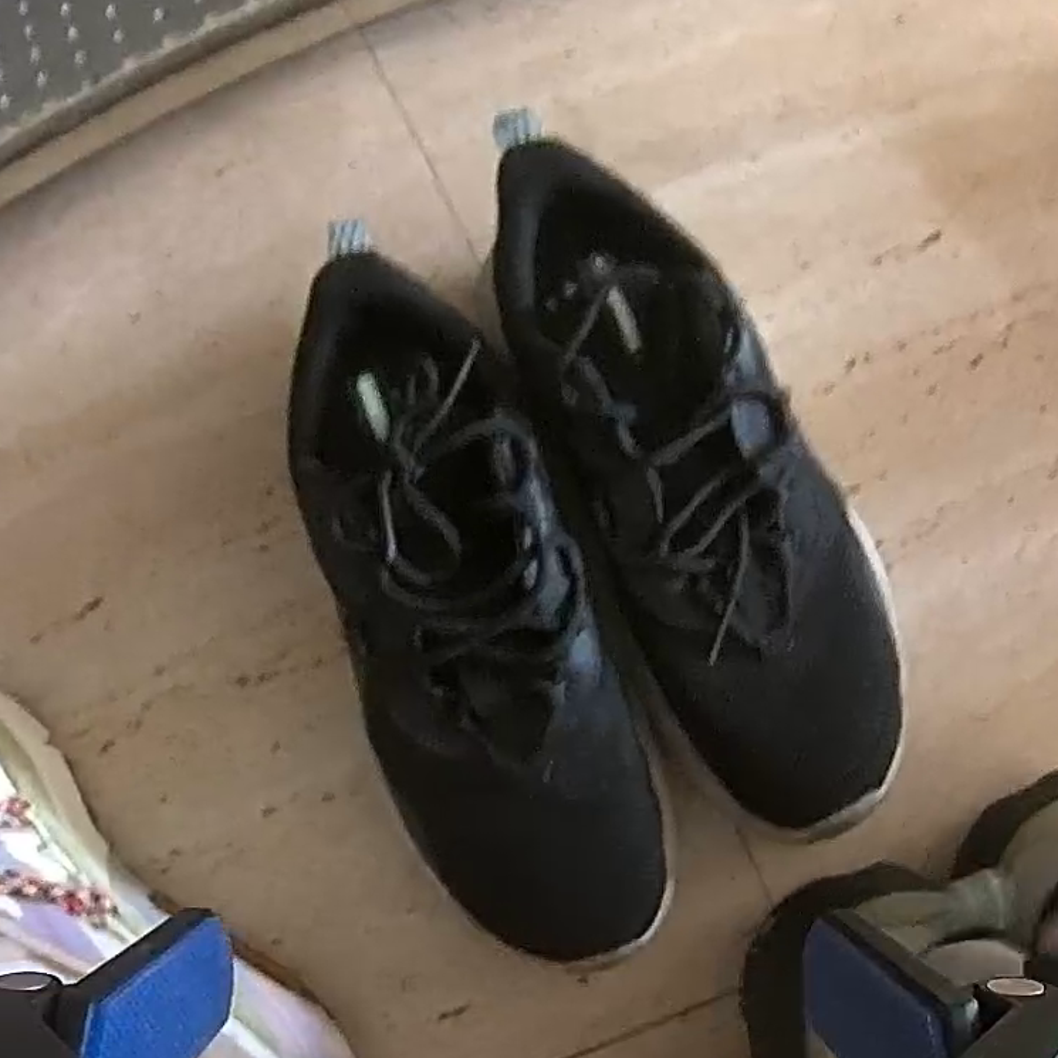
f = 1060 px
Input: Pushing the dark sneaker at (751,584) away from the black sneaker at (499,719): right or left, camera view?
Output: right
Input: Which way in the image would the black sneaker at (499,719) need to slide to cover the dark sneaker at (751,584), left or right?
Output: right
